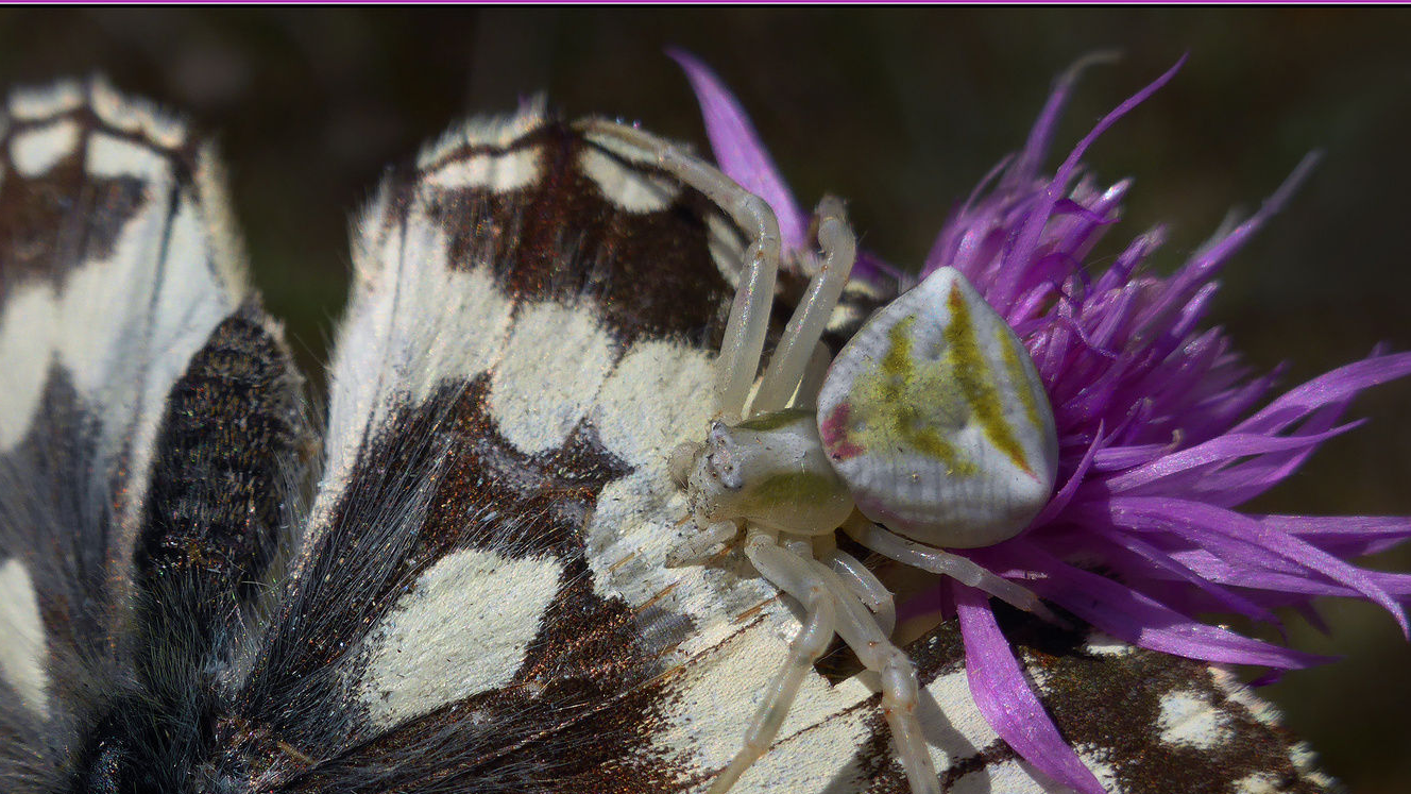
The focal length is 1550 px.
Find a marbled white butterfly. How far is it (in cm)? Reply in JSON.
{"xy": [386, 631], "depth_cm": 3.3}
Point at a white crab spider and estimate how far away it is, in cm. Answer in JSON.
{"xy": [876, 473], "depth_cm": 3.2}
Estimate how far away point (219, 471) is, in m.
0.04
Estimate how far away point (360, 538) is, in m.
0.03
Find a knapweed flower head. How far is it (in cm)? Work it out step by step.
Pixel: (1139, 428)
Opposite edges: (682, 53), (1314, 662)
Size in pixels = sqrt((1314 - 682)^2 + (662 - 53)^2) = 878 px
Real size: about 2.0 cm
Distance = focal length * real size / size in pixels = 1550 * 2.0 / 878 = 3.5 cm
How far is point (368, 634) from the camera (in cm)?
3.3
